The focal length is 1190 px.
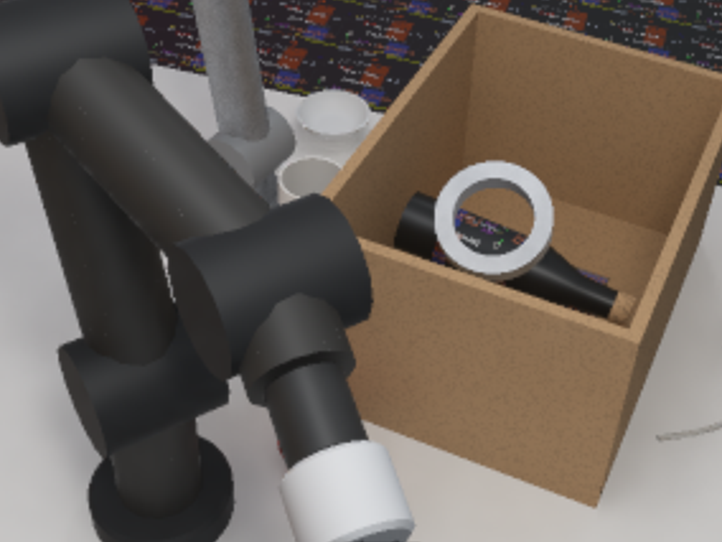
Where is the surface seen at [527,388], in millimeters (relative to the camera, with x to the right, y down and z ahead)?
(141, 99, 1002)

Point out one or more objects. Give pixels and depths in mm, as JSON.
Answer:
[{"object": "bottle", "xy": [502, 243], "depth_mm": 1100}, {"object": "bowl", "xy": [334, 115], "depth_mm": 1470}]

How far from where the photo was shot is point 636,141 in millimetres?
1265

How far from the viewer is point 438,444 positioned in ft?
3.630

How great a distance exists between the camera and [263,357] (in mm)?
721

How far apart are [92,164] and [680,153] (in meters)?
0.697

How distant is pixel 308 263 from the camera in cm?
73.9

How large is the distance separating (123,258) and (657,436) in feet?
1.797

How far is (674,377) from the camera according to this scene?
1178mm

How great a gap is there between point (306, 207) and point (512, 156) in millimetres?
634

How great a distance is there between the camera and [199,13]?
114.6 cm

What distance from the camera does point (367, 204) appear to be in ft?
3.672

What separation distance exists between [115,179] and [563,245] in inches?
25.91

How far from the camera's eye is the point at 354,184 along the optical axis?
3.503 feet

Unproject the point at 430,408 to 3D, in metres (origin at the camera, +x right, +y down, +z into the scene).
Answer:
(0.064, 0.124, 1.078)
